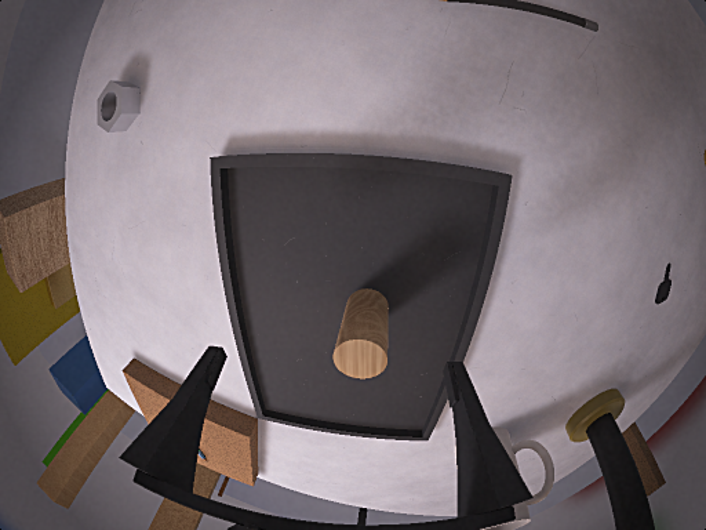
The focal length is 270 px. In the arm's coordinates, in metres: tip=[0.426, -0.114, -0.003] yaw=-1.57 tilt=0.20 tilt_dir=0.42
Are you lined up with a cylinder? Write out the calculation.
Cylinder: pixel (363, 336)
Going straight down, the gripper lands at: (350, 291)
Error right in the image ≈ 0.013 m
Error up in the image ≈ 0.004 m
Image right, in the arm's axes = (cos(yaw), sin(yaw)) = (cos(-1.57), sin(-1.57)) = (0.001, -1.000)
Image up, in the arm's axes = (-sin(yaw), cos(yaw)) = (1.000, 0.001)
Move = error right × image right + error up × image up = 0.013 × (0.001, -1.000) + 0.004 × (1.000, 0.001) = (0.004, -0.013) m
New position = tip + move = (0.426, -0.114) + (0.004, -0.013) = (0.430, -0.127) m
Distance to move = √(0.004² + (-0.013)²) = 0.014 m
Lined up (within 0.02 m)? 0.014 < 0.02, so yes
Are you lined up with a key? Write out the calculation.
Key: pixel (661, 287)
Going straight down, the gripper lands at: (350, 291)
Error right in the image ≈ 0.309 m
Error up in the image ≈ 0.022 m
Image right, in the arm's axes = (cos(yaw), sin(yaw)) = (cos(-1.57), sin(-1.57)) = (0.001, -1.000)
Image up, in the arm's axes = (-sin(yaw), cos(yaw)) = (1.000, 0.001)
Move = error right × image right + error up × image up = 0.309 × (0.001, -1.000) + 0.022 × (1.000, 0.001) = (0.022, -0.309) m
New position = tip + move = (0.426, -0.114) + (0.022, -0.309) = (0.448, -0.423) m
Distance to move = √(0.022² + (-0.309)²) = 0.310 m
Lined up (within 0.02 m)? 0.310 ≥ 0.02, so no
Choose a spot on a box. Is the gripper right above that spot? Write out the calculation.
Box: pixel (218, 428)
Going straight down, the gripper lands at: (350, 291)
Error right in the image ≈ -0.145 m
Error up in the image ≈ -0.188 m
Image right, in the arm's axes = (cos(yaw), sin(yaw)) = (cos(-1.57), sin(-1.57)) = (0.001, -1.000)
Image up, in the arm's axes = (-sin(yaw), cos(yaw)) = (1.000, 0.001)
Move = error right × image right + error up × image up = -0.145 × (0.001, -1.000) + (-0.188) × (1.000, 0.001) = (-0.188, 0.145) m
New position = tip + move = (0.426, -0.114) + (-0.188, 0.145) = (0.238, 0.031) m
Distance to move = √((-0.188)² + 0.145²) = 0.237 m
Lined up (within 0.02 m)? 0.237 ≥ 0.02, so no
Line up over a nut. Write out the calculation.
Nut: pixel (123, 108)
Going straight down, the gripper lands at: (350, 291)
Error right in the image ≈ -0.174 m
Error up in the image ≈ 0.140 m
Image right, in the arm's axes = (cos(yaw), sin(yaw)) = (cos(-1.57), sin(-1.57)) = (0.001, -1.000)
Image up, in the arm's axes = (-sin(yaw), cos(yaw)) = (1.000, 0.001)
Move = error right × image right + error up × image up = -0.174 × (0.001, -1.000) + 0.140 × (1.000, 0.001) = (0.140, 0.174) m
New position = tip + move = (0.426, -0.114) + (0.140, 0.174) = (0.566, 0.060) m
Distance to move = √(0.140² + 0.174²) = 0.223 m
Lined up to begin with (within 0.02 m)? 0.223 ≥ 0.02, so no
